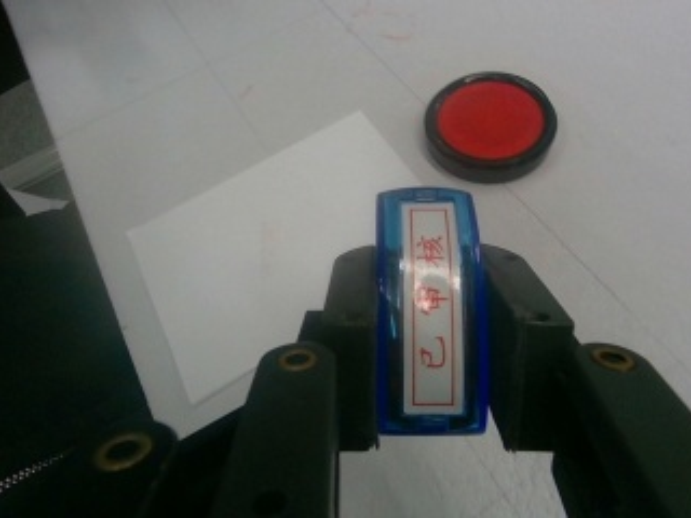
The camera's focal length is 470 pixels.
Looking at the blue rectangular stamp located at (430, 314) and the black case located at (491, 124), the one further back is the black case.
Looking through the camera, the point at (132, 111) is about 12.2 in away.
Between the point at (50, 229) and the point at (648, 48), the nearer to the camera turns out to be the point at (648, 48).
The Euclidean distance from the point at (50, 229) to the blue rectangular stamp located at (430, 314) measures 13.2 in.
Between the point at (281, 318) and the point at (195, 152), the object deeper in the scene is the point at (195, 152).
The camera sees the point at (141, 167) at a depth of 11.2 in.
